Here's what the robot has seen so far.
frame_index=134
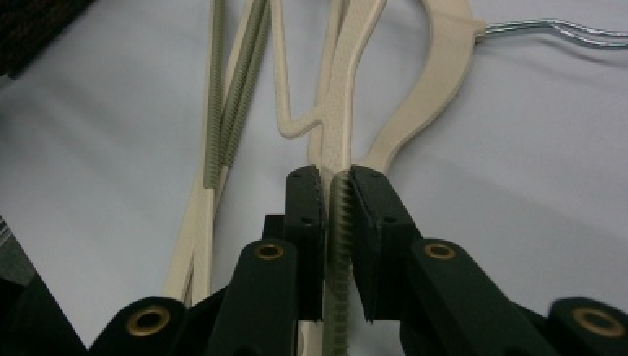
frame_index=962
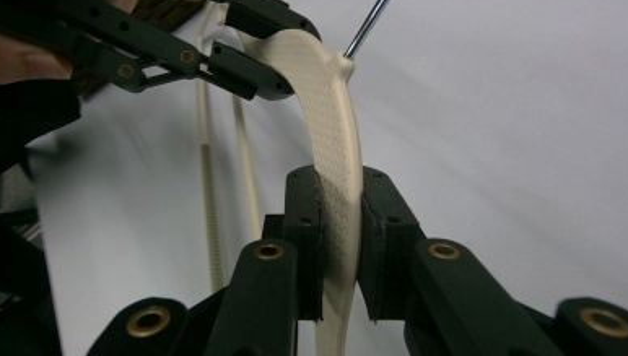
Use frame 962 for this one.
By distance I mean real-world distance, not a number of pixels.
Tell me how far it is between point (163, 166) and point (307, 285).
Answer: ~0.192 metres
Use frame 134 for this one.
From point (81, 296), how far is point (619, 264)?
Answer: ~0.231 metres
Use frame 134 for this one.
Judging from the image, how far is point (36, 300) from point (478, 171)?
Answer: ~0.358 metres
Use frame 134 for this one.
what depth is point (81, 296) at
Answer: ~0.177 metres
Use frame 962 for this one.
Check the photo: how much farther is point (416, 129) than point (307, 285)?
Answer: ~0.112 metres
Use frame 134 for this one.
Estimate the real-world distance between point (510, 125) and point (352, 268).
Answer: ~0.104 metres
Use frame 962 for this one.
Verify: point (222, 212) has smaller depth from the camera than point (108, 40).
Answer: no
